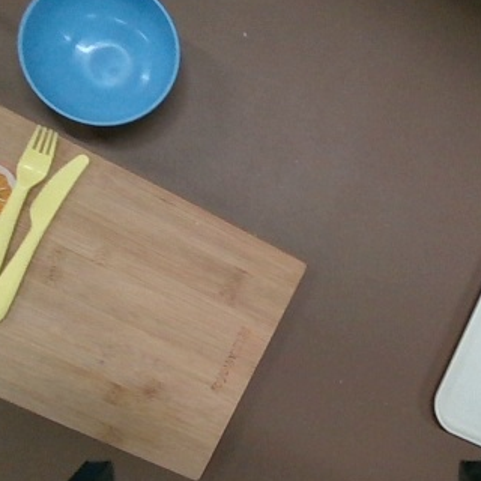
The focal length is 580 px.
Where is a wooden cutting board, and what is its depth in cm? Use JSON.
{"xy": [131, 340], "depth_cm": 54.8}
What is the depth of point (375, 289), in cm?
61.1
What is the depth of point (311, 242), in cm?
59.7
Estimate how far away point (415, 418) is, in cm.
62.0
